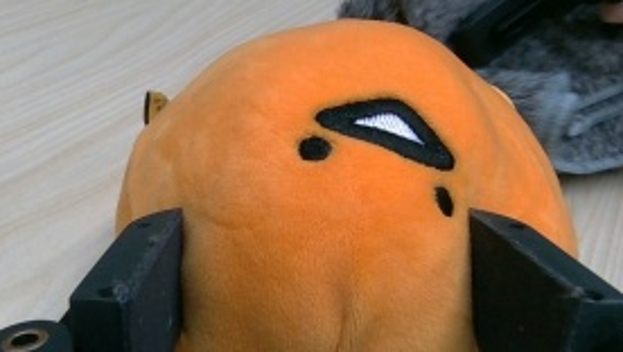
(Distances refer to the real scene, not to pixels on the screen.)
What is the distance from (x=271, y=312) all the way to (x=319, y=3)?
1.230 feet

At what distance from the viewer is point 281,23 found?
1.219ft

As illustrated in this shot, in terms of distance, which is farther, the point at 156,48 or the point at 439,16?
the point at 156,48

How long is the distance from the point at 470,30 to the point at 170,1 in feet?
0.765

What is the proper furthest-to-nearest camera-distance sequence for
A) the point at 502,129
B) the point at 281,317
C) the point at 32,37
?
the point at 32,37
the point at 502,129
the point at 281,317

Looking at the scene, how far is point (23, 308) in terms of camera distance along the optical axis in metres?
0.159

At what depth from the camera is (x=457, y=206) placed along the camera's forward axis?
9.0cm

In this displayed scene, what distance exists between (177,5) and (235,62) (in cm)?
29.3

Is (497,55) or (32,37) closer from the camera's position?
(497,55)

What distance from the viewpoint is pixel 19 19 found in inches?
12.19

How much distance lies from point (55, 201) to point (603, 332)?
19.7cm

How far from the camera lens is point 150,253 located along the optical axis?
0.072 meters

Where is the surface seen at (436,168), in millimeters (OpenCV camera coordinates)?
(22, -1, 91)

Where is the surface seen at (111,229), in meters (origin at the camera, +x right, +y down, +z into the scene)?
(-0.081, 0.021, 0.192)

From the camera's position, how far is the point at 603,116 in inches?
10.35

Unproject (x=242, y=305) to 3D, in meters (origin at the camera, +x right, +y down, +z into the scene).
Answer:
(-0.011, 0.021, 0.079)

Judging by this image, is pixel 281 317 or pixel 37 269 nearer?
pixel 281 317

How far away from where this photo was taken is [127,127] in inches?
9.63

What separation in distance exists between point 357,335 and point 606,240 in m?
0.215

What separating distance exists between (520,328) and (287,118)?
52 millimetres

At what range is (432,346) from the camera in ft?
0.265

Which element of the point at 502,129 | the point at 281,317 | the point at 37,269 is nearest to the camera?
the point at 281,317

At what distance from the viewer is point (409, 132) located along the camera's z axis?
9.2cm
